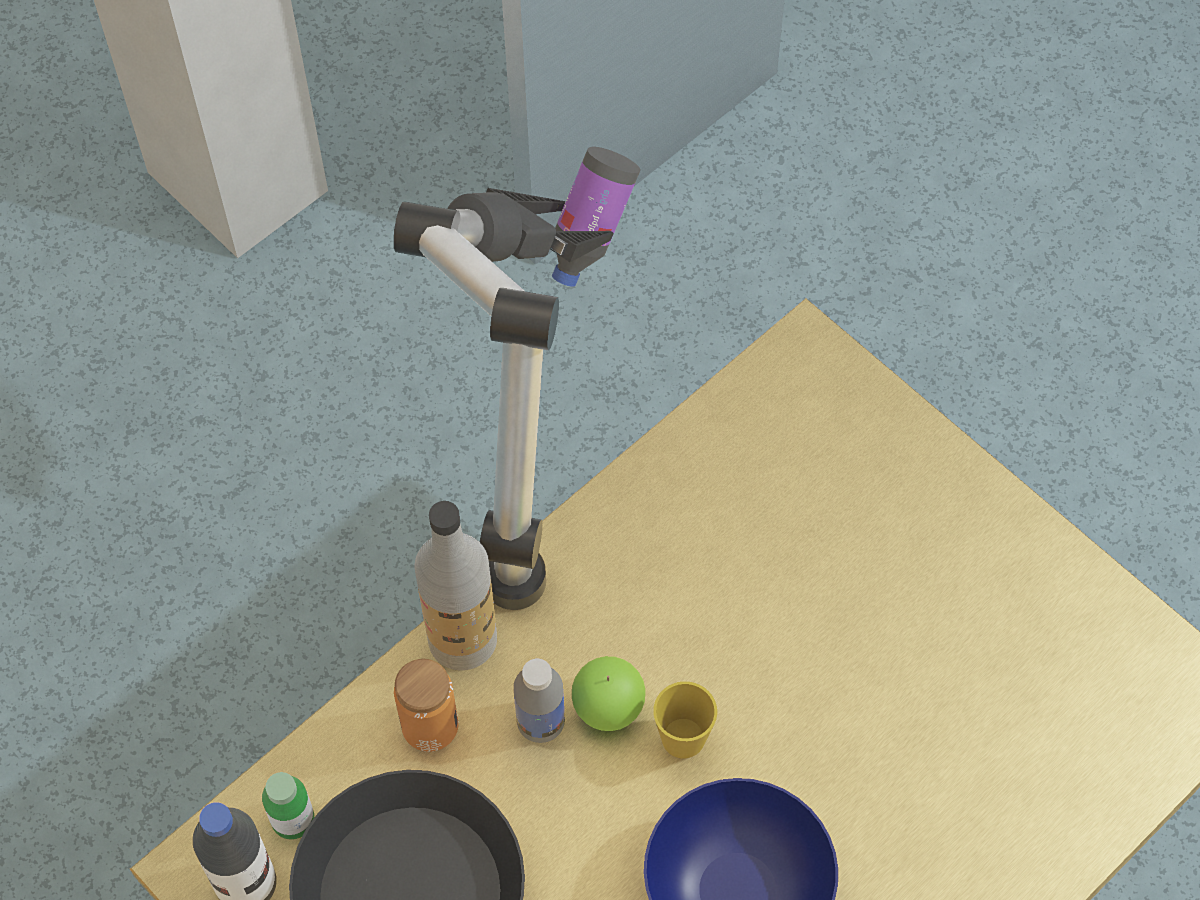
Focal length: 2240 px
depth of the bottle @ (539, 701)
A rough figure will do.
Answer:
8 feet.
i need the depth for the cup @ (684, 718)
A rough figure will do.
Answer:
8 feet.
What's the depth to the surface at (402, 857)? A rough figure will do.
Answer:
8 feet.
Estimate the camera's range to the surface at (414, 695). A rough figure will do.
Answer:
8 feet.
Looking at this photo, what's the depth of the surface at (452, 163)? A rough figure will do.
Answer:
11 feet.
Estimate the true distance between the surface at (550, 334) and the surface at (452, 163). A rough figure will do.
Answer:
4 feet.
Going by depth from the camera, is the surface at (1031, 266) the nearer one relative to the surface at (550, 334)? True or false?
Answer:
False.
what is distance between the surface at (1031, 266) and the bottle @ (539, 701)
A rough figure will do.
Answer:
5 feet.
